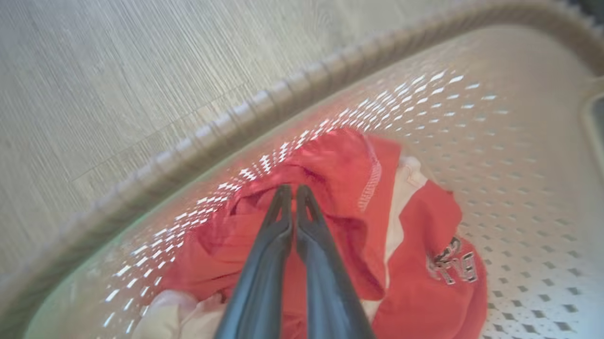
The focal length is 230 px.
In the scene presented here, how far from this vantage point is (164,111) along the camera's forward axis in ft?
0.692

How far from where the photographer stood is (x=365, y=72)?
0.275ft

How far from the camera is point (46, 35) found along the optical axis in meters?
0.193

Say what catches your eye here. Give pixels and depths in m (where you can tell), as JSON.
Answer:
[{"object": "basket", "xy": [498, 141], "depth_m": 0.156}, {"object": "red clothing", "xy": [332, 165]}]

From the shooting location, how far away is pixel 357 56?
7.9 centimetres

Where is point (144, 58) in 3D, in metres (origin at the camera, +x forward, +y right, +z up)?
(0.207, -0.145, 0.103)

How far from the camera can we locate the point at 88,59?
20.0 cm

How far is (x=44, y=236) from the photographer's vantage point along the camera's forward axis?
19.8 centimetres

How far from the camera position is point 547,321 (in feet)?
0.519

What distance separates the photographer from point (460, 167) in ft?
0.639

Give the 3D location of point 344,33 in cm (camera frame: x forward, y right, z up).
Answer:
(23.5, 4.4, 14.1)

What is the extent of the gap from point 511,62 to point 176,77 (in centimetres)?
24.5

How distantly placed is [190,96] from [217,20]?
78mm

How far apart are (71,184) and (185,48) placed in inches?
6.33

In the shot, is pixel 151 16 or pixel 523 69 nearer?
pixel 523 69

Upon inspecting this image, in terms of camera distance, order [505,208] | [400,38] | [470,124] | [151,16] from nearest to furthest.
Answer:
[400,38] < [470,124] < [505,208] < [151,16]

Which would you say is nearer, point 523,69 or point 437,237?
point 523,69

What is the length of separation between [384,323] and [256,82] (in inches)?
9.34
